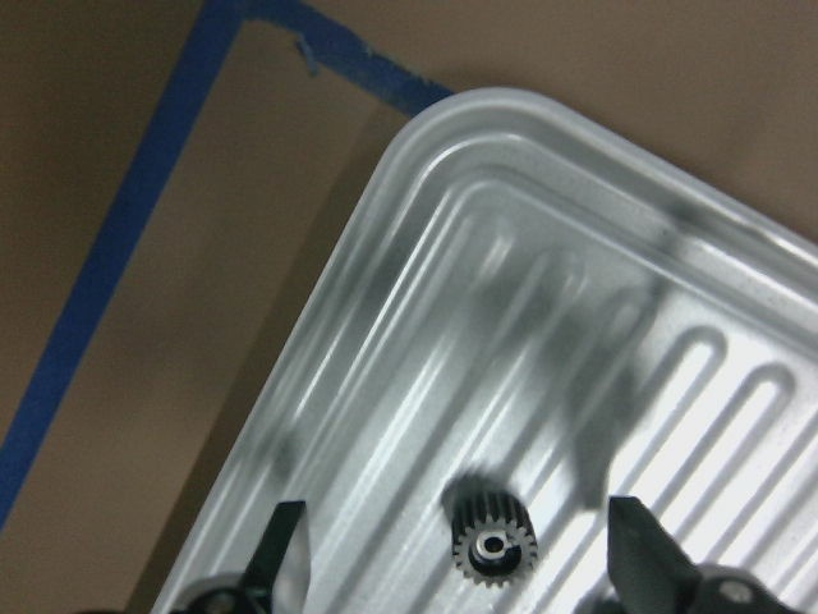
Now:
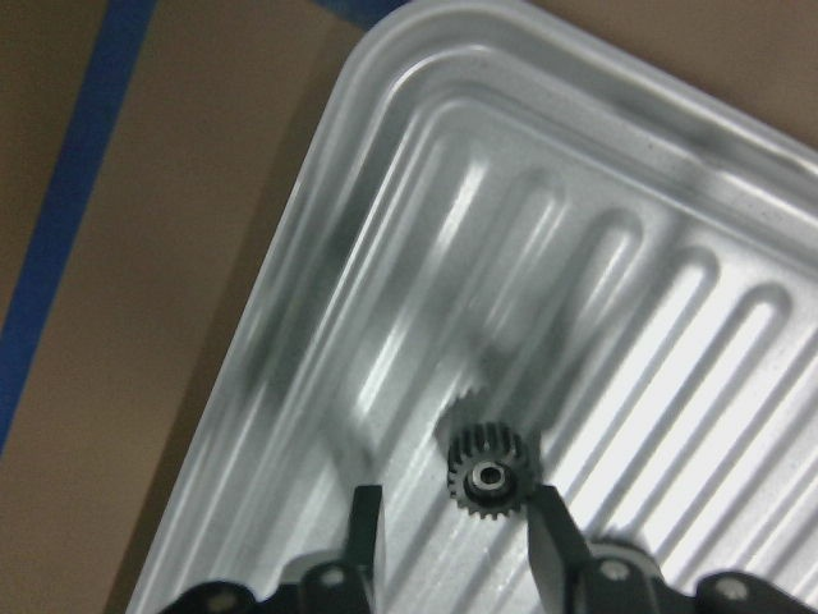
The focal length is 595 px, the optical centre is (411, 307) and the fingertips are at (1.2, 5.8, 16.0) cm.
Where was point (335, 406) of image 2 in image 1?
[352, 457]
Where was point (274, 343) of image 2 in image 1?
[300, 393]
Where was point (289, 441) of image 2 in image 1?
[306, 489]
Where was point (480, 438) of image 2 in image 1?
[482, 508]
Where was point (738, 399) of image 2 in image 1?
[742, 471]
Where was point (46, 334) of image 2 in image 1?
[80, 373]
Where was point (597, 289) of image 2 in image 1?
[610, 362]
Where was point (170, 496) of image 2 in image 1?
[188, 535]
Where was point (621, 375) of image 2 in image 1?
[631, 442]
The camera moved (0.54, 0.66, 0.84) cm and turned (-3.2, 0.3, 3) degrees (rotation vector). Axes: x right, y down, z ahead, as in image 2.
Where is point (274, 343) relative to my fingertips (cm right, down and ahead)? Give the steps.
Same point in image 1: (300, 393)
Lens distortion: small
Without the rotation = (300, 393) rotated by (3.2, -0.3, -3) degrees = (301, 365)
Disparity in x = 301 - 274 = 27 px
Pixels from centre = 301 - 411 = -110 px
Depth = (focal length × move right - pixels from centre × move ahead) / disparity = (595 × 0.54 - (-110) × 0.84) / 27 = (321.3 - (-92.4)) / 27 = 413.7 / 27 = 15.3 cm
Right of the camera = (x - centre x) × depth / focal length = (274 - 411) × 15.3 / 595 = -3.5 cm
Down from the camera = (y - centre y) × depth / focal length = (343 - 307) × 15.3 / 595 = 0.9 cm
Offset = (right, down, depth) - fingertips = (-3.5, 0.9, 15.3) - (1.2, 5.8, 16.0) = (-4.7, -4.9, -0.7) cm
If I closed now, would that point be between the fingertips? no
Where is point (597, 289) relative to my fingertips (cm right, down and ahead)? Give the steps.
Same point in image 1: (610, 362)
Lens distortion: small
Without the rotation = (610, 362) rotated by (3.2, -0.3, -3) degrees = (608, 318)
Disparity in y = 318 - 289 = 29 px
Pixels from centre = 318 - 307 = 11 px
Depth = (focal length × move down - pixels from centre × move ahead) / disparity = (595 × 0.66 - 11 × 0.84) / 29 = (392.7 - 9.24) / 29 = 383.46 / 29 = 13.2 cm
Right of the camera = (x - centre x) × depth / focal length = (597 - 411) × 13.2 / 595 = 4.1 cm
Down from the camera = (y - centre y) × depth / focal length = (289 - 307) × 13.2 / 595 = -0.4 cm
Offset = (right, down, depth) - fingertips = (4.1, -0.4, 13.2) - (1.2, 5.8, 16.0) = (2.9, -6.2, -2.8) cm
If I closed now, would that point be between the fingertips? no
